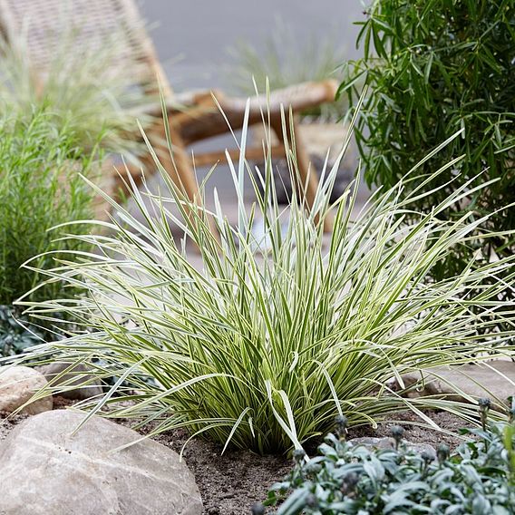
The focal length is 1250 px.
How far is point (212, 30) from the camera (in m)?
4.814
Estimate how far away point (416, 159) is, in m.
2.320
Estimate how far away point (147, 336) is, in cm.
209.3
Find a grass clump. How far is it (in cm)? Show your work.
Location: (289, 65)
Opposite edges: (232, 59), (340, 71)
Apparent span = sqrt((340 - 232)^2 + (71 - 59)^2) = 109 px
Actual span ≈ 38.9 cm
Distance = focal length * actual span / apparent span = 1250 * 38.9 / 109 = 446.1 cm
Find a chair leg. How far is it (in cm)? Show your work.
Location: (302, 165)
Opposite edges: (279, 116), (328, 231)
Apparent span = sqrt((328 - 279)^2 + (231 - 116)^2) = 125 px
Actual span ≈ 36.7 cm
Distance = focal length * actual span / apparent span = 1250 * 36.7 / 125 = 367.0 cm
